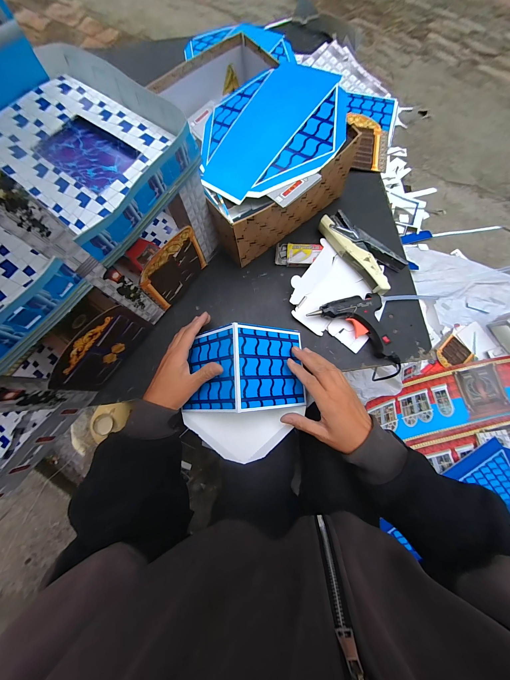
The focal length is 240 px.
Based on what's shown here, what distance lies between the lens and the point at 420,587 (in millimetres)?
232

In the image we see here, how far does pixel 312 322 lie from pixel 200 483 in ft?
2.45

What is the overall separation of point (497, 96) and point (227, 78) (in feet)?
5.73

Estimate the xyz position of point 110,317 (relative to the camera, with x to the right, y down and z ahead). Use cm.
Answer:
(-19.3, -3.0, 32.2)

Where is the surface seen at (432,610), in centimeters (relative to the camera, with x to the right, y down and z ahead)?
(15.6, 23.7, 21.2)

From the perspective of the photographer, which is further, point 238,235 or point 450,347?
point 450,347

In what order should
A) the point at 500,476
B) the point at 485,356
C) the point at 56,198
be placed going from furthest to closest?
the point at 485,356 → the point at 500,476 → the point at 56,198

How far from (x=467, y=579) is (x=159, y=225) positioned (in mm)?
659

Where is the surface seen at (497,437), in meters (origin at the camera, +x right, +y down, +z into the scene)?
(0.812, 0.327, 0.811)

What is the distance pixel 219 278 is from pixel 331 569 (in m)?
0.41

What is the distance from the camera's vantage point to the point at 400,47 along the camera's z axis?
4.615 feet

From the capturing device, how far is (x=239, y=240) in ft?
1.22

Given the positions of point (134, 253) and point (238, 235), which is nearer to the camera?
point (238, 235)

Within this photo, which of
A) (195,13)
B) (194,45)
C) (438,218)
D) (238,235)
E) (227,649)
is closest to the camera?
(227,649)

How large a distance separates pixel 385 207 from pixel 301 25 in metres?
0.54

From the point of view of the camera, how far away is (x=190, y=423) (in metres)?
0.38

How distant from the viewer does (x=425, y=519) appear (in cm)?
29.8

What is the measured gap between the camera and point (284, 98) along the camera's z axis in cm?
38.1

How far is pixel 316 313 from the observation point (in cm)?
39.6

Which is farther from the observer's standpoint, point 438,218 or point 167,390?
point 438,218

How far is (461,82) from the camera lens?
129.0cm

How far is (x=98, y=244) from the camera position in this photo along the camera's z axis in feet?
0.79

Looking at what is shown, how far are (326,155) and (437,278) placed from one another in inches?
36.34
